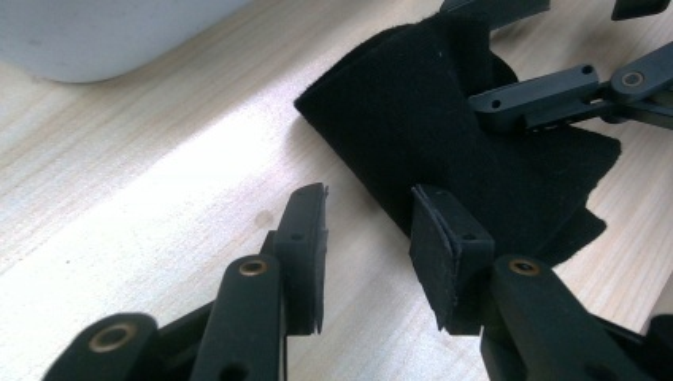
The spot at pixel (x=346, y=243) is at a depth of 0.13 metres.
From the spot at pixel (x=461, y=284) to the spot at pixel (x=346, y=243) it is 0.06 metres.
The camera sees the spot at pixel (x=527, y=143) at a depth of 0.13 metres.
